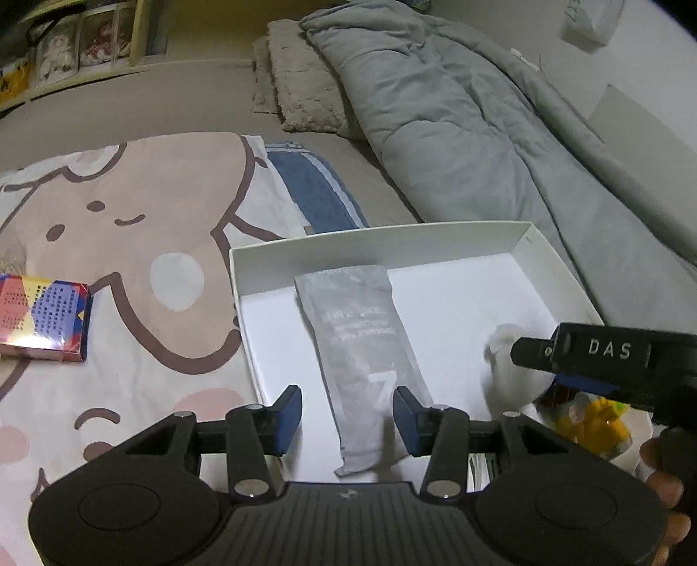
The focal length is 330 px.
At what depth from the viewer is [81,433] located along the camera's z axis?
14.4 cm

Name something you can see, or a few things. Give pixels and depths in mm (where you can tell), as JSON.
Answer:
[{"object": "grey quilt", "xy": [436, 118], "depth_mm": 415}, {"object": "grey foil pouch", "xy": [362, 344], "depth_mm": 208}, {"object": "white box", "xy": [562, 279], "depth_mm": 289}, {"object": "cartoon bedsheet", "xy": [144, 227], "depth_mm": 255}, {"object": "colourful small carton", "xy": [44, 318]}]

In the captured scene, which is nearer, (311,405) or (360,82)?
(311,405)

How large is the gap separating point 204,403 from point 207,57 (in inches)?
38.59

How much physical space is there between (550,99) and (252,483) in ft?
2.424

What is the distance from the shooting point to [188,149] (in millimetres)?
328

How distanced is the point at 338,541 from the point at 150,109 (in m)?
0.692

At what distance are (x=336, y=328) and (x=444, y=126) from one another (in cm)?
38.5

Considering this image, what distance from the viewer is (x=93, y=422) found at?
152 millimetres

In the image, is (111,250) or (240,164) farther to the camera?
(240,164)

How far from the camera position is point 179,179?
0.298 metres

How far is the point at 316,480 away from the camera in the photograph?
0.171m

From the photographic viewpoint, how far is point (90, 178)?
26.5 centimetres

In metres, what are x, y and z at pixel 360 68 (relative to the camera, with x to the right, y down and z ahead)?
(0.021, -0.425, 0.433)

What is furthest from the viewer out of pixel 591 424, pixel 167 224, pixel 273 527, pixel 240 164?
pixel 240 164

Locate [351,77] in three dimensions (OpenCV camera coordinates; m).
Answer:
(0.007, -0.414, 0.446)

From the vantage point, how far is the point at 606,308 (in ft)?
0.856

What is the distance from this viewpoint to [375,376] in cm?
20.1
